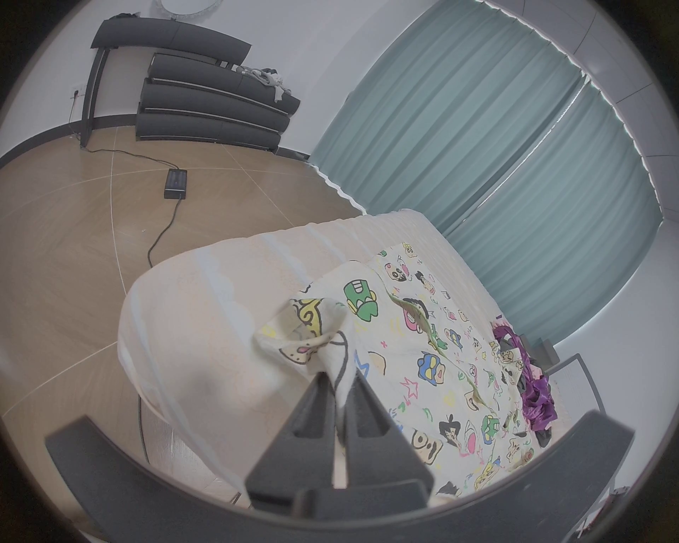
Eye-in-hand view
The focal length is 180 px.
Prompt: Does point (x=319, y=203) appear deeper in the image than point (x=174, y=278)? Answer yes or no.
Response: Yes.

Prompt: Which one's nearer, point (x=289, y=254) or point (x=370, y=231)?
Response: Point (x=289, y=254).

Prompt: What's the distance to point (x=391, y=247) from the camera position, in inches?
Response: 14.7 in.

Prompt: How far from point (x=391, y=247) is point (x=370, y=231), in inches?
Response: 2.2 in.

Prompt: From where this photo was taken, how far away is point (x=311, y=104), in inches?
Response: 51.5 in.

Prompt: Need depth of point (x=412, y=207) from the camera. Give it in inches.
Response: 62.1 in.

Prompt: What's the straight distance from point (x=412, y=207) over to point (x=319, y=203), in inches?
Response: 33.5 in.

